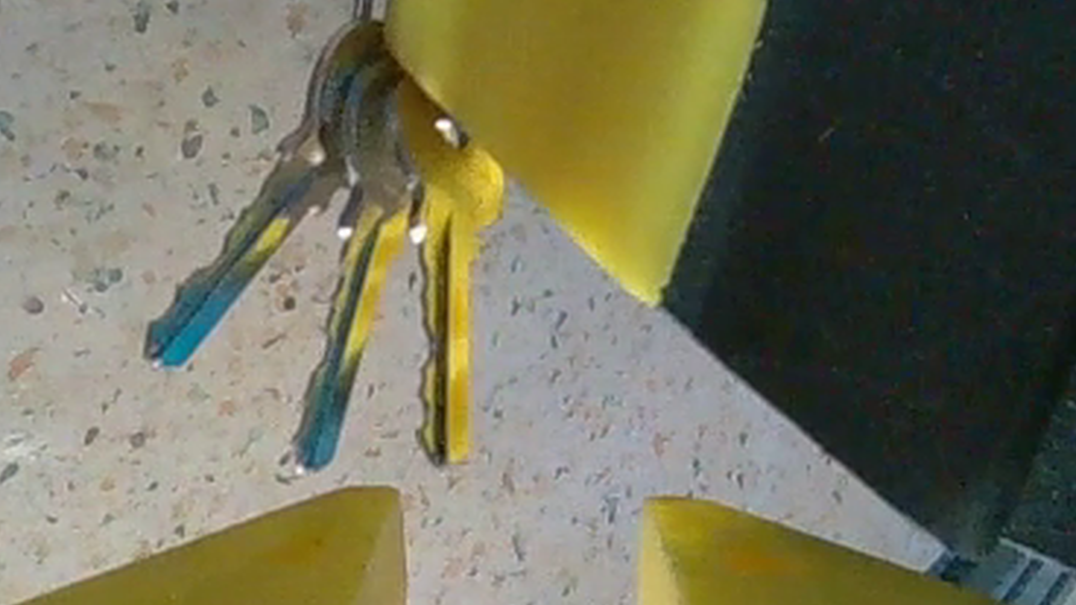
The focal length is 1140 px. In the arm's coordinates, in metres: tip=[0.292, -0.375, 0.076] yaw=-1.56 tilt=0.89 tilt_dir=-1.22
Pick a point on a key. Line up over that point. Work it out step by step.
Key: at (311, 165)
Going straight down, the gripper lands at: (115, 353)
Offset right in the image ≈ 0.001 m
Offset up in the image ≈ 0.029 m
Image right, in the arm's axes = (cos(yaw), sin(yaw)) = (cos(-1.56), sin(-1.56)) = (0.011, -1.000)
Image up, in the arm's axes = (-sin(yaw), cos(yaw)) = (1.000, 0.011)
Move = offset right × image right + offset up × image up = 0.001 × (0.011, -1.000) + 0.029 × (1.000, 0.011) = (0.029, -0.001) m
New position = tip + move = (0.292, -0.375) + (0.029, -0.001) = (0.321, -0.376) m
Length of the move = √(0.029² + (-0.001)²) = 0.029 m
Lined up before moving (within 0.02 m)? 0.029 ≥ 0.02, so no
